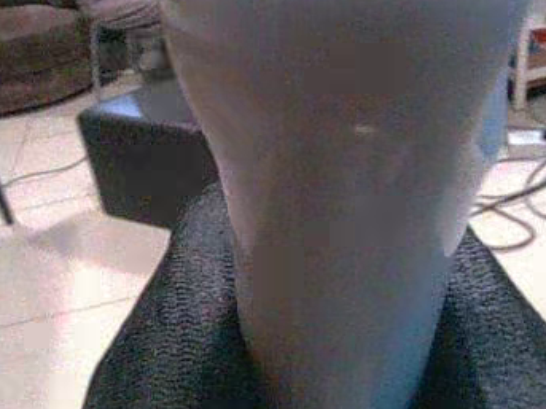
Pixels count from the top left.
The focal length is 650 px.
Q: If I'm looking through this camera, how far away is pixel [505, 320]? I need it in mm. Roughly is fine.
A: 64 millimetres
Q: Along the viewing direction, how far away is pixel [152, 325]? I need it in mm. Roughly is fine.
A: 65 millimetres
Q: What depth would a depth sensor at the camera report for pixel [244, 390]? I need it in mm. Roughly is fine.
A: 60 millimetres
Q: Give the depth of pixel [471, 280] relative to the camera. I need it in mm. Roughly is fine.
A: 68 millimetres
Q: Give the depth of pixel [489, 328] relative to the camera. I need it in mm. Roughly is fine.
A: 64 millimetres
